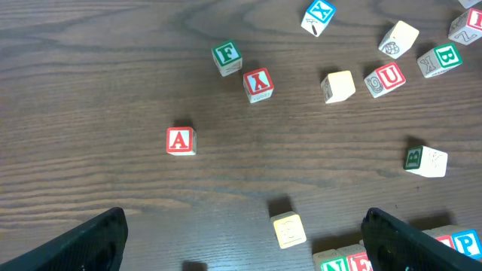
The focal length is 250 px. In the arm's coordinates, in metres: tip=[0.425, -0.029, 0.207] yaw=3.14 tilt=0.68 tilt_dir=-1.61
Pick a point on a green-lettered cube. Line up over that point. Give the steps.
Green-lettered cube: pixel (227, 53)
Spot straight below the gripper: (236, 201)
Offset right in the picture ≈ -0.014 m
Offset up in the picture ≈ 0.183 m
Picture right, in the arm's axes = (cos(yaw), sin(yaw)) = (cos(3.14), sin(3.14)) = (-1.000, 0.002)
Picture up, in the arm's axes = (-sin(yaw), cos(yaw)) = (-0.002, -1.000)
Move = offset right × picture right + offset up × picture up = -0.014 × (-1.000, 0.002) + 0.183 × (-0.002, -1.000) = (0.014, -0.183) m
Target = tip + move = (0.425, -0.029) + (0.014, -0.183) = (0.439, -0.212) m
Distance to move = √(0.014² + (-0.183)²) = 0.184 m
Lined up before the move (within 0.02 m)? 0.184 ≥ 0.02, so no
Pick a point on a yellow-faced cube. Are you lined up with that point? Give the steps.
Yellow-faced cube: pixel (287, 221)
Spot straight below the gripper: (236, 201)
Offset right in the picture ≈ 0.057 m
Offset up in the picture ≈ -0.021 m
Picture right, in the arm's axes = (cos(yaw), sin(yaw)) = (cos(3.14), sin(3.14)) = (-1.000, 0.002)
Picture up, in the arm's axes = (-sin(yaw), cos(yaw)) = (-0.002, -1.000)
Move = offset right × picture right + offset up × picture up = 0.057 × (-1.000, 0.002) + (-0.021) × (-0.002, -1.000) = (-0.057, 0.021) m
Target = tip + move = (0.425, -0.029) + (-0.057, 0.021) = (0.368, -0.008) m
Distance to move = √((-0.057)² + 0.021²) = 0.061 m
Lined up (within 0.02 m)? 0.061 ≥ 0.02, so no
